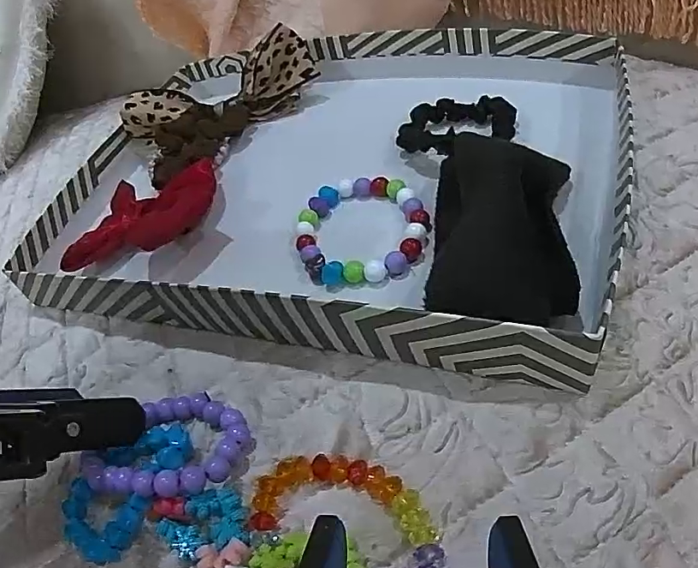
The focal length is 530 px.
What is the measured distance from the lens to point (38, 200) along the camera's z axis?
43.5cm

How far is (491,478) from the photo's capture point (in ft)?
0.516

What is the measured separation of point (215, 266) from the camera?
0.870 ft

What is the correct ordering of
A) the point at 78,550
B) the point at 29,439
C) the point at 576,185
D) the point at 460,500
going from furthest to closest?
the point at 576,185 > the point at 78,550 > the point at 460,500 > the point at 29,439

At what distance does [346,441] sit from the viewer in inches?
7.12

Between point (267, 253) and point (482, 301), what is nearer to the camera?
point (482, 301)

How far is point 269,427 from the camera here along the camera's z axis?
0.194 m

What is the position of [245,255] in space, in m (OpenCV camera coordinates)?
(-0.052, -0.015, 0.264)

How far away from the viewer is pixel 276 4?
42.0 cm

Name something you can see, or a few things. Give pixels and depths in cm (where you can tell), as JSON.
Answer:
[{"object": "green beads", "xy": [276, 555], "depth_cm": 14.3}, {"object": "purple bracelet", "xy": [182, 474]}, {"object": "rainbow bracelet", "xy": [336, 474]}, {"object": "striped tray", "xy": [319, 324], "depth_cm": 19.1}, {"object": "blue bracelet", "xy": [112, 533]}]

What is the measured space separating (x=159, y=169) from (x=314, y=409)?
0.673 ft

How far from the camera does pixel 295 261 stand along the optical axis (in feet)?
0.816

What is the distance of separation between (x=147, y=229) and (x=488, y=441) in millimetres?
195

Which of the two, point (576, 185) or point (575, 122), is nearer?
point (576, 185)

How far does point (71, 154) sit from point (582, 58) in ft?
1.519

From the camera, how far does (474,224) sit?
18.9 centimetres

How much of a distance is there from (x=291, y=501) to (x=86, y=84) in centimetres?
66.4

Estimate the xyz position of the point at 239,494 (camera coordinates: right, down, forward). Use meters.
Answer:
(-0.039, 0.070, 0.168)
